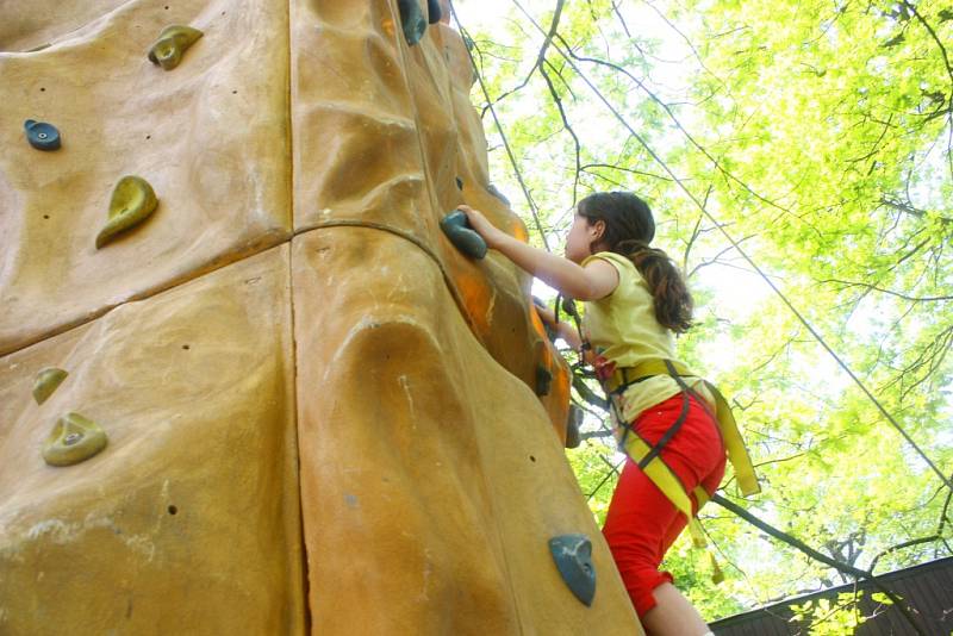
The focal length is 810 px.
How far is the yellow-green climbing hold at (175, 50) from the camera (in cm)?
223.5
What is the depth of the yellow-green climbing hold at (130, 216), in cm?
186.0
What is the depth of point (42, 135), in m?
2.07
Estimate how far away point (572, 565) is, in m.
1.70
